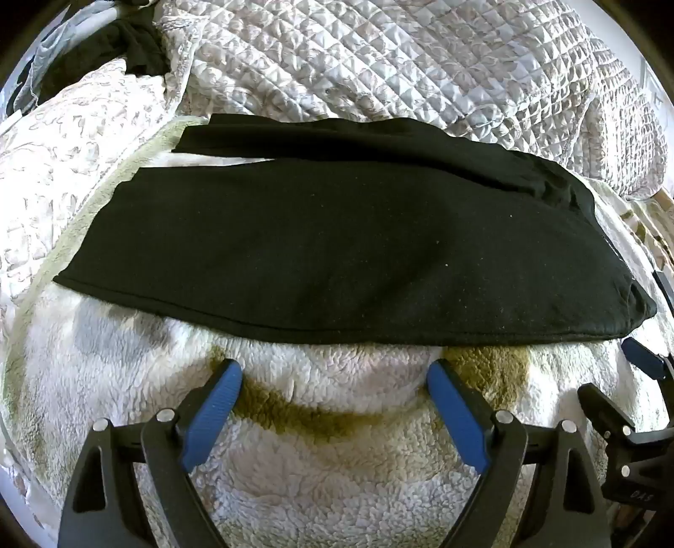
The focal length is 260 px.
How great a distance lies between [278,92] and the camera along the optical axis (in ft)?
1.011

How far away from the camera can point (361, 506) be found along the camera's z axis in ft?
0.232

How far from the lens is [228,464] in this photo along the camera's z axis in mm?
78

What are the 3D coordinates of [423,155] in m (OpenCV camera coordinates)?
(0.089, -0.130, 0.217)

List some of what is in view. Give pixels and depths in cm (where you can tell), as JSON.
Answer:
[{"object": "fluffy white blanket", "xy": [320, 485], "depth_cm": 7.6}, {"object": "dark garment", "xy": [126, 46]}, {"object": "quilted pale bedspread", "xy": [421, 63]}]

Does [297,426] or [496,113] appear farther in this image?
[496,113]

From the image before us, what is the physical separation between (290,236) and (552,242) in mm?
224

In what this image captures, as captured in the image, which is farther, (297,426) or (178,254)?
(178,254)

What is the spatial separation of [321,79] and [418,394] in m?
0.418

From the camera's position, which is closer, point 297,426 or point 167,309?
point 297,426

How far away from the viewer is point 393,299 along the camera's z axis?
124 millimetres

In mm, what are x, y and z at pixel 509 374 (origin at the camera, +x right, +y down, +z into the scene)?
(88, 43, 102)

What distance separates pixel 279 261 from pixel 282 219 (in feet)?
0.124

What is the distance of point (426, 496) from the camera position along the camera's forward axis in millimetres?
72

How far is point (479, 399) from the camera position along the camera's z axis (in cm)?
7.6

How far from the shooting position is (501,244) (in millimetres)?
156

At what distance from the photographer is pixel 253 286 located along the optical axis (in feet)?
0.426

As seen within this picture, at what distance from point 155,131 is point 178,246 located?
11.30 inches
